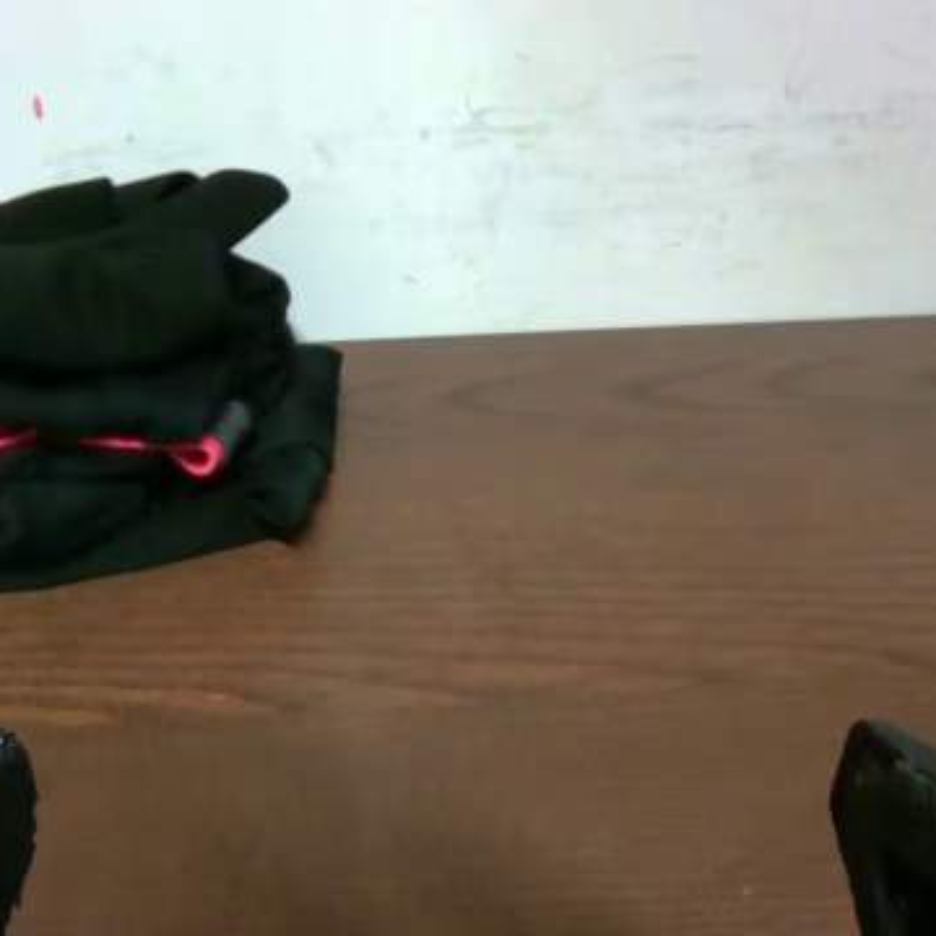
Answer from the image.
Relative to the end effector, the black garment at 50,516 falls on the left.
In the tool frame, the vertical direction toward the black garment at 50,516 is down.
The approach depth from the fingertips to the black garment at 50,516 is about 24.9 centimetres.
